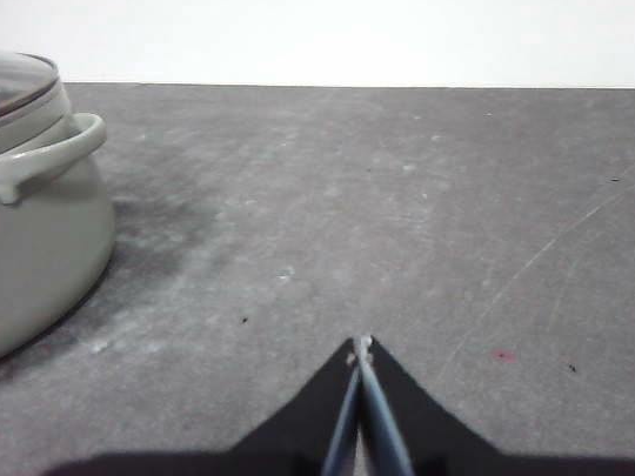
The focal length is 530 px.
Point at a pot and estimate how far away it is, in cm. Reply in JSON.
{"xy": [44, 203], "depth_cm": 29.4}
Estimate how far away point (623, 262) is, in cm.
36.5
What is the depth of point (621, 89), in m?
0.690
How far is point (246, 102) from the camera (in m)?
0.730
